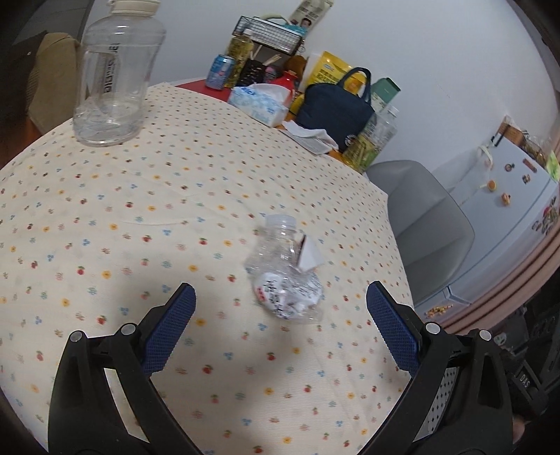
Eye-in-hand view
[request] So how far away from us is pixel (252, 72) in this picture? [centimetres] Answer in a sentence.
[reply] Relative to the camera, pixel (252, 72) sits at a depth of 64.2 centimetres.
[request] Can you measure pixel (187, 168) to pixel (252, 72)? [centimetres] Answer in a sentence.
[reply] The direct distance between pixel (187, 168) and pixel (252, 72) works out to 61.3 centimetres.
[request] Along the viewing direction, how far away is pixel (417, 331)? [centimetres] Answer in a sentence.
[reply] From the look of it, pixel (417, 331) is 6.4 centimetres from the camera.
[request] What's the depth of pixel (187, 168) in this frame? [centimetres] Tell me briefly.
[reply] The distance between the lens and pixel (187, 168) is 26.3 centimetres.
[request] What distance is there between pixel (227, 352) and pixel (302, 209)? [centimetres] Tell me briefly.
[reply] The distance separating pixel (227, 352) and pixel (302, 209) is roughly 22.8 centimetres.
[request] How do pixel (227, 352) and pixel (186, 68) compare, which is closer to the camera? Answer in a sentence.
[reply] For pixel (227, 352) versus pixel (186, 68), closer to the camera is pixel (227, 352).
[request] which one is more distant pixel (264, 156) or pixel (302, 209)
Answer in a sentence.
[reply] Of pixel (264, 156) and pixel (302, 209), the one farther from the camera is pixel (264, 156).
